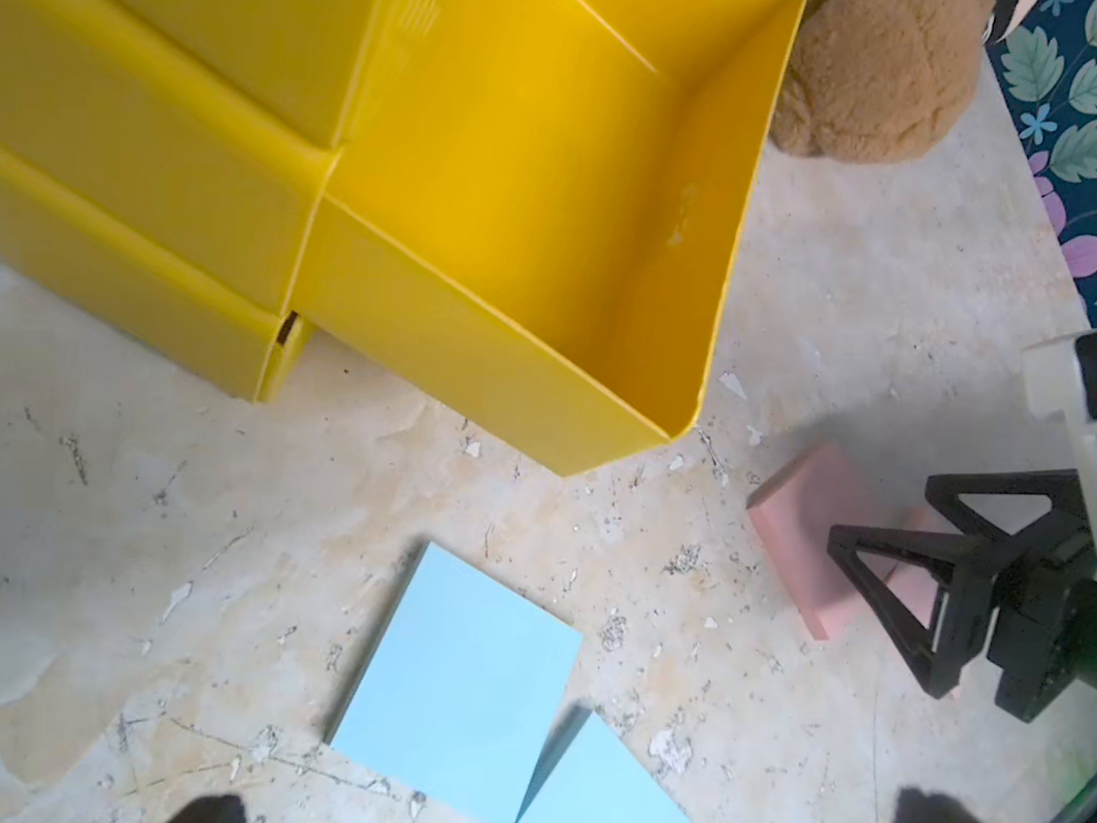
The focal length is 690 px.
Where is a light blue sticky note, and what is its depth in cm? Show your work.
Position in the image: (461, 689)
Edge pixels: (377, 644), (550, 729)
Apparent size = √((550 − 377)² + (729 − 644)²) = 193 px
Actual size ≈ 7.6 cm
Depth = focal length × actual size ÷ apparent size = 690 × 7.6 ÷ 193 = 27.2 cm
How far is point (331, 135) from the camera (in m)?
0.125
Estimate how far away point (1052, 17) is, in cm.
66.7
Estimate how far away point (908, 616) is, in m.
0.288
